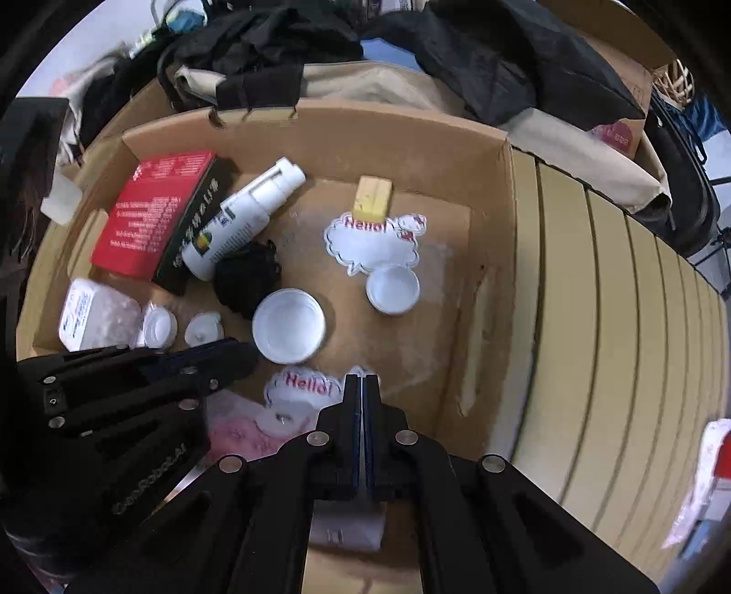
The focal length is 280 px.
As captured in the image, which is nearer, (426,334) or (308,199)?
(426,334)

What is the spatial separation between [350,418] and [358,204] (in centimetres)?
13.0

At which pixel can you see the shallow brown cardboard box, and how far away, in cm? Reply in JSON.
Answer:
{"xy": [484, 256], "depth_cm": 13.0}

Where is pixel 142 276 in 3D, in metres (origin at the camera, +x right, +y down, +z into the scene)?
(-0.139, -0.021, 0.139)

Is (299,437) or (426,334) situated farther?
(426,334)

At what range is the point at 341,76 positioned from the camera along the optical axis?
0.23 meters

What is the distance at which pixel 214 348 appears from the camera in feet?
0.42

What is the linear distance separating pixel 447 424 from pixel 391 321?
0.07 metres

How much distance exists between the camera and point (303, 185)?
185mm

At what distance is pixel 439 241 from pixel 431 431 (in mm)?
114

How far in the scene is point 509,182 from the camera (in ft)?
0.35

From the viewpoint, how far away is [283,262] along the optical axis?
0.17 m

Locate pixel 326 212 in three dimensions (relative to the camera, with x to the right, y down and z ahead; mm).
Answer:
(-23, -66, 180)

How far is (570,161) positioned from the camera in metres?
0.20

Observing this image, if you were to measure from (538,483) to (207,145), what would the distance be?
329mm

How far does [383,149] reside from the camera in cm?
14.5

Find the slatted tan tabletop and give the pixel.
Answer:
(617, 320)

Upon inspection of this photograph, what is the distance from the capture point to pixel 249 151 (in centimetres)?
16.2

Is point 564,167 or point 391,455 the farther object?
point 564,167
